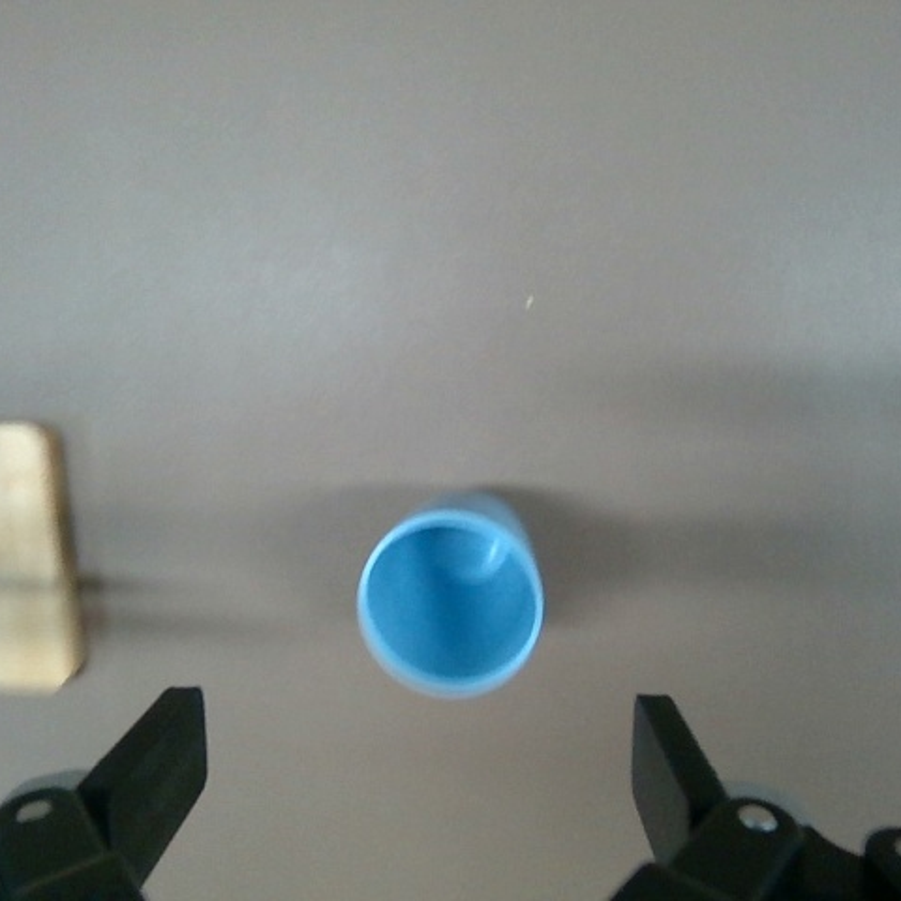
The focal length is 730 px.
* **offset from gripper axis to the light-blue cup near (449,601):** right: 0.1 cm / down: 3.5 cm
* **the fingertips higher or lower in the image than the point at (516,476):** lower
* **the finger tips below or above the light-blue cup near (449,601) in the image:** below
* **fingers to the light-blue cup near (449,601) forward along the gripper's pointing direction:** 22.8 cm
